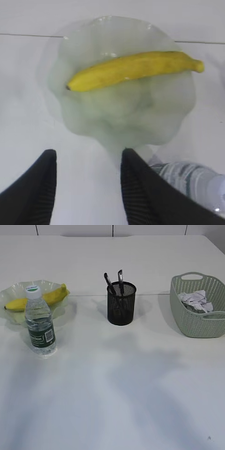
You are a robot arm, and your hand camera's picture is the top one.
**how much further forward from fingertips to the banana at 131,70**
26.0 centimeters

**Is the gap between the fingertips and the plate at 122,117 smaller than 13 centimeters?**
nope

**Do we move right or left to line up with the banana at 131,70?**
right

